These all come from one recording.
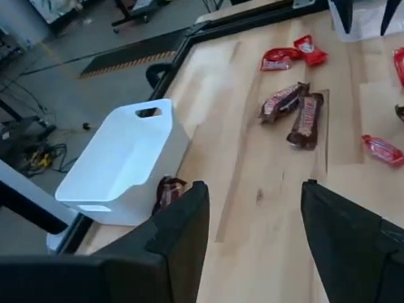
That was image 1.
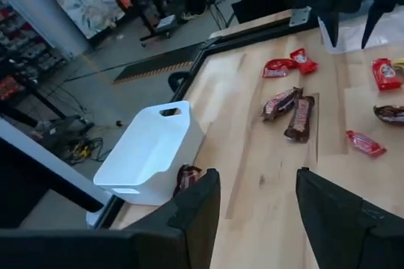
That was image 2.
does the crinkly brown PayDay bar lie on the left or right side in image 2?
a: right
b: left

a

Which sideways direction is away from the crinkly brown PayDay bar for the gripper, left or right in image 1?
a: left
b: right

a

